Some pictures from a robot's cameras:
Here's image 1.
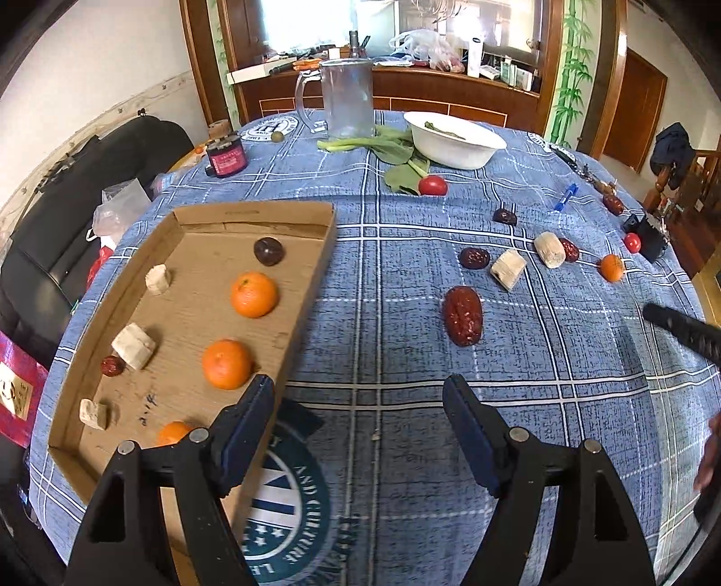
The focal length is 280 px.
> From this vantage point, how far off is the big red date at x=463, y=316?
18 cm.
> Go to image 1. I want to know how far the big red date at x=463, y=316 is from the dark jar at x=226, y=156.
39 cm.
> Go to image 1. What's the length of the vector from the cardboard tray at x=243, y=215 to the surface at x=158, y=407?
20 cm.
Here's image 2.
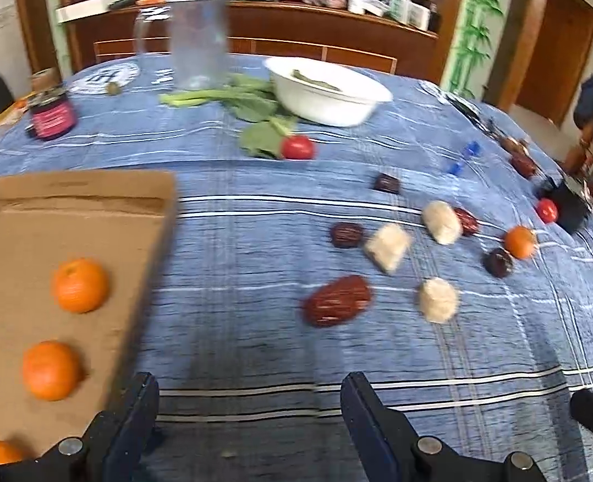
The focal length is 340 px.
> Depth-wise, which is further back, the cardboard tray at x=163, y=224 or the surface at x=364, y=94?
The surface at x=364, y=94.
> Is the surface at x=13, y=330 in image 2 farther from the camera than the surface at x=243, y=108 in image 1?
No.
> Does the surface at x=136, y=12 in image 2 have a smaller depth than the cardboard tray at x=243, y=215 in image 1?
No.
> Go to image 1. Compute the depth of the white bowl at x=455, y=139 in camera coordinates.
28 cm.
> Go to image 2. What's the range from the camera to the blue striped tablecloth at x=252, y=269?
23 cm.
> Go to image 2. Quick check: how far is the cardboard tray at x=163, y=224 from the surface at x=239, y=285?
6 cm.
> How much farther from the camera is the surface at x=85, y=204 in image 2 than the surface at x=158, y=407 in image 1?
8 cm.
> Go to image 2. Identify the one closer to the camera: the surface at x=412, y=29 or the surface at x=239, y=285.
The surface at x=239, y=285.
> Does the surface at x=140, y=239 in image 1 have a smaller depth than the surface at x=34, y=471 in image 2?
No.
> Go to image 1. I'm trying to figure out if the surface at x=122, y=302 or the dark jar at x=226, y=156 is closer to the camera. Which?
The surface at x=122, y=302.
